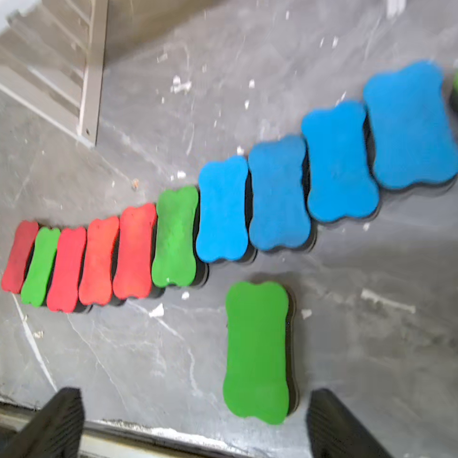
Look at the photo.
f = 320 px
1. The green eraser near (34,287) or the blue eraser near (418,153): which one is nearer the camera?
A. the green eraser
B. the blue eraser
B
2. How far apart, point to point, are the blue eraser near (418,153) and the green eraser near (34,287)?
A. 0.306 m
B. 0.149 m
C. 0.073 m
A
